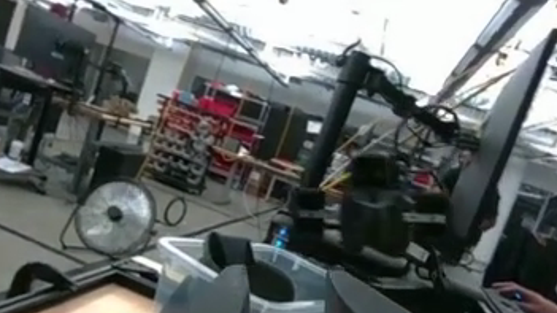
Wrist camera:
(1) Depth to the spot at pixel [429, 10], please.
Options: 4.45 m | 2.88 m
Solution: 4.45 m
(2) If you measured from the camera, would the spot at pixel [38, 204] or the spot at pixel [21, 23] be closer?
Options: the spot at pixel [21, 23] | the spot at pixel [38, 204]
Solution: the spot at pixel [38, 204]
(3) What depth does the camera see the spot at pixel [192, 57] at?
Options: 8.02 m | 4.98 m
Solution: 4.98 m
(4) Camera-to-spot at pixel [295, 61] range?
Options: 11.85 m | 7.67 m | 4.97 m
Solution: 4.97 m
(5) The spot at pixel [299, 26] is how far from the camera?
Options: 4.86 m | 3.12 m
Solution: 4.86 m
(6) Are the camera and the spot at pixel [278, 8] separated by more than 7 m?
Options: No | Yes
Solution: No
